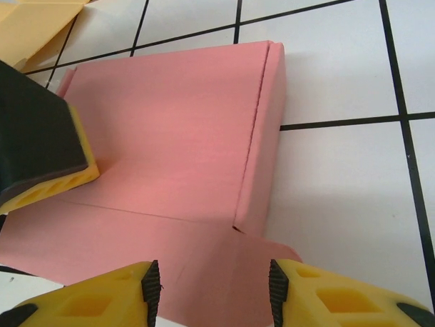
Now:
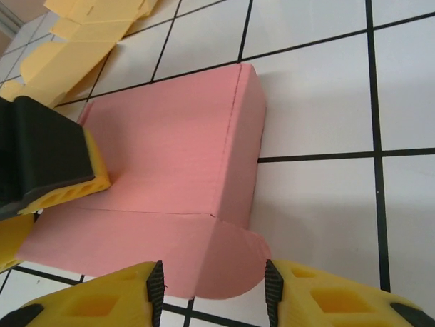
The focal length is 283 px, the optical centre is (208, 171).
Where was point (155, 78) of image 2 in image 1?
[137, 45]
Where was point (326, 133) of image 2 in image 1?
[346, 98]
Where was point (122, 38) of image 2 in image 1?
[90, 1]
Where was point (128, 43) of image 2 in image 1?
[98, 6]
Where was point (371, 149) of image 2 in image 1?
[396, 114]
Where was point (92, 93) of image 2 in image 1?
[59, 62]
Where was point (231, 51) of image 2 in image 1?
[228, 12]
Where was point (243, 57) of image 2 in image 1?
[242, 20]
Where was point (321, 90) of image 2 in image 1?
[335, 54]
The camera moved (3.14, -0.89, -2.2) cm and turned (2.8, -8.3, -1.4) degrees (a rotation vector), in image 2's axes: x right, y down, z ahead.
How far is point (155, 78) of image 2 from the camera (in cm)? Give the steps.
Match in image 1: (137, 45)
Lens distortion: small
With the camera's turn undone = (137, 45) rotated by (-2.8, 8.3, 1.4) degrees = (183, 63)
Shift in x = 183 - 155 = 28 px
Pixels from centre = 183 - 208 = -25 px
Depth = (focal length * move right - pixels from centre * move ahead) / shift = (283 * 3.14 - (-25) * (-2.2)) / 28 = (888.62 - 55) / 28 = 833.62 / 28 = 29.8 cm
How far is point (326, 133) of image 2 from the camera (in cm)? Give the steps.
Match in image 1: (346, 98)
Lens distortion: small
With the camera's turn undone = (346, 98) rotated by (-2.8, 8.3, 1.4) degrees = (401, 111)
Shift in x = 401 - 326 = 75 px
Pixels from centre = 401 - 208 = 193 px
Depth = (focal length * move right - pixels from centre * move ahead) / shift = (283 * 3.14 - 193 * (-2.2)) / 75 = (888.62 - (-424.6)) / 75 = 1313.22 / 75 = 17.5 cm
